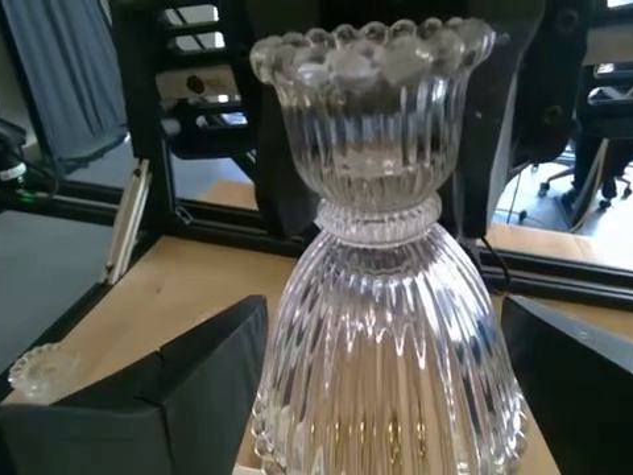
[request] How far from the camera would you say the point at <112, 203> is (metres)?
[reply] Close to 0.632 metres.
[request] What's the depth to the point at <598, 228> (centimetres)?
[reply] Its depth is about 251.4 centimetres.
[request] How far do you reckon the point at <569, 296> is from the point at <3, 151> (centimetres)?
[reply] 76.6 centimetres
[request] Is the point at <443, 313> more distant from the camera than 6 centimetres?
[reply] yes
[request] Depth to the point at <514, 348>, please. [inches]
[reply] 3.8 inches from the camera.
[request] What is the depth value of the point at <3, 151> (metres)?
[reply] 0.598 metres, roughly.
